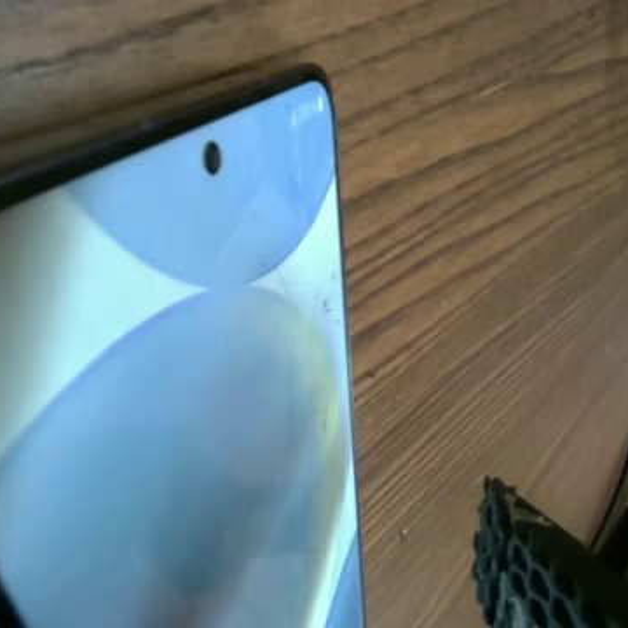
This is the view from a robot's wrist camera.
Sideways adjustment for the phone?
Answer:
Left: 0.029 metres
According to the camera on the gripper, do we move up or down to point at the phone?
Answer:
Up
